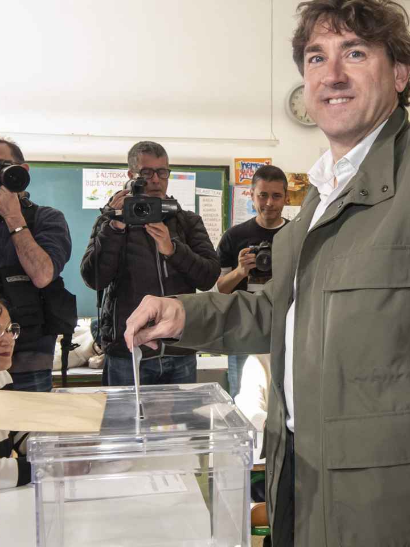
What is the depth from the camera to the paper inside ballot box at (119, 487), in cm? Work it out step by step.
Opposite edges: (64, 491), (185, 480)
Real size across the view ≈ 18.5 cm
Apparent size = sqrt((185 - 64)^2 + (491 - 480)^2) = 121 px
Focal length ≈ 630 px
Distance from the camera = focal length * real size / apparent size = 630 * 18.5 / 121 = 96.3 cm
